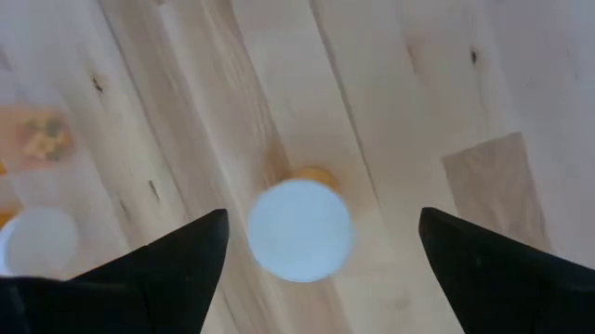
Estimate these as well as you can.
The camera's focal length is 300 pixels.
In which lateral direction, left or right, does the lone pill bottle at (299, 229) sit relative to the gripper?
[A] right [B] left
[B]
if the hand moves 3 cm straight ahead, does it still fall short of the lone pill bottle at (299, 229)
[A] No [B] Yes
[A]
